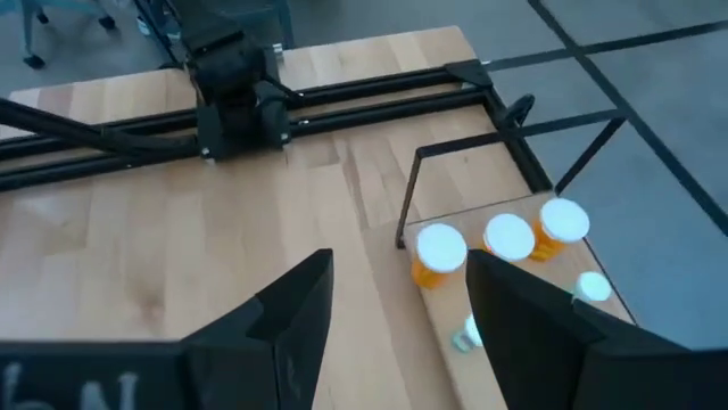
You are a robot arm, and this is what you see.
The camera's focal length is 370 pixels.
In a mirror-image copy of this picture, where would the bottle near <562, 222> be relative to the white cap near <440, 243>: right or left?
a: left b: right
a: left

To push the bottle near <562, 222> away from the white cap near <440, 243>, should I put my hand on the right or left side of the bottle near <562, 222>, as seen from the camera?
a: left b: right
a: left

